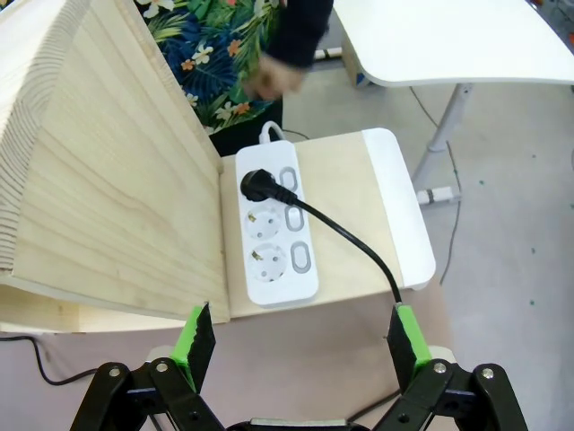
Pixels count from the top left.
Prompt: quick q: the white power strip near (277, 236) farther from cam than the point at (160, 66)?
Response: Yes

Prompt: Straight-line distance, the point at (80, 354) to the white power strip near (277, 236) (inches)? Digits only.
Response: 14.0

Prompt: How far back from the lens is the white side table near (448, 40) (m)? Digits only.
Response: 0.535

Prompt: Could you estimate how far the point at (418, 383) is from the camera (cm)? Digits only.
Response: 8.0

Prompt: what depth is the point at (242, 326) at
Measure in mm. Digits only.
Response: 381

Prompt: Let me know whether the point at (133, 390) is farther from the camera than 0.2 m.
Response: No

